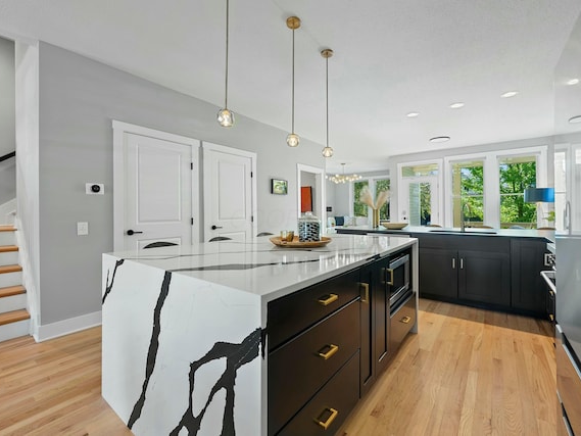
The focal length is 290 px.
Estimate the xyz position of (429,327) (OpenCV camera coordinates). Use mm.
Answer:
(1363, 1070, 2786)

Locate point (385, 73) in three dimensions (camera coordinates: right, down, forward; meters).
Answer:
(1.04, -1.59, 3.12)

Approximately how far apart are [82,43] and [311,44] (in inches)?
81.8

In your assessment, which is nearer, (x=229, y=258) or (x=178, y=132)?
(x=229, y=258)

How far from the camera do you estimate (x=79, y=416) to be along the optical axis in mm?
1588

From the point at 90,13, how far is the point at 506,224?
25.7 feet

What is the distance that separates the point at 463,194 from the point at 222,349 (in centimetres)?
735

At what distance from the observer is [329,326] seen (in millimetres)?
1243

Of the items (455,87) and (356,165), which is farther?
(356,165)

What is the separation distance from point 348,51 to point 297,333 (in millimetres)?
2658

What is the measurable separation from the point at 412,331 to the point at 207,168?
3.09 m

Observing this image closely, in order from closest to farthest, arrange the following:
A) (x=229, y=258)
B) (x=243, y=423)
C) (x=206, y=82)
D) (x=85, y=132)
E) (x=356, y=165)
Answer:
(x=243, y=423) → (x=229, y=258) → (x=85, y=132) → (x=206, y=82) → (x=356, y=165)

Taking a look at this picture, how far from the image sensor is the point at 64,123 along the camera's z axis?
2.70 metres

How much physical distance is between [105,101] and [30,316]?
2.19 metres

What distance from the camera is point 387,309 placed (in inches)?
73.8

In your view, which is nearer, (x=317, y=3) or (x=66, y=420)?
(x=66, y=420)

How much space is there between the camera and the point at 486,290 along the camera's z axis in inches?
127

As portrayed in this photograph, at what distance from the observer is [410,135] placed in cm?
560

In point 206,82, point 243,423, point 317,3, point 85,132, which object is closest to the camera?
point 243,423

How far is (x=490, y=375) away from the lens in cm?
196

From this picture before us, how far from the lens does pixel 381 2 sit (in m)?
2.07

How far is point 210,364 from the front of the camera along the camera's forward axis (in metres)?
1.01

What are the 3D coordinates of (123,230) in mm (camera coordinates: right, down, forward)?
(-1772, 130, 3070)
